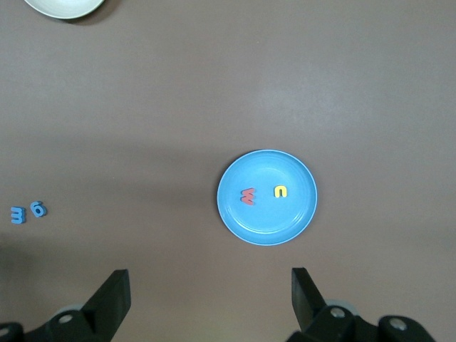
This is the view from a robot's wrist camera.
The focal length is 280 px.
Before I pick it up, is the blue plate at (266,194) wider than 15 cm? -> Yes.
